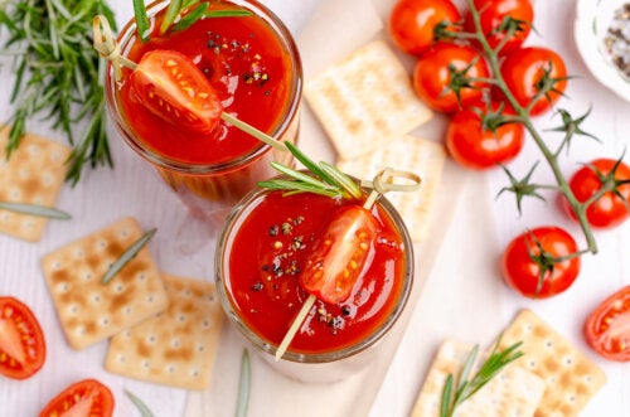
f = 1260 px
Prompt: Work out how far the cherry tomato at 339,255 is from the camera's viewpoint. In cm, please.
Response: Estimated at 46.4 cm.

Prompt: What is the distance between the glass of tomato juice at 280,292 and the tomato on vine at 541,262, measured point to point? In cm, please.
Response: roughly 13.4 cm

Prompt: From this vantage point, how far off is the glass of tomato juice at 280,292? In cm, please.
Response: About 48.0 cm from the camera.

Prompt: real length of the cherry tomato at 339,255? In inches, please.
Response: Roughly 1.5 in at its longest.

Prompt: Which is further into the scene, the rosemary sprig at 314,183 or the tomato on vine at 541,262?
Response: the tomato on vine

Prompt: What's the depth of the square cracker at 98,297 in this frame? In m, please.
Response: It's 0.583 m away.

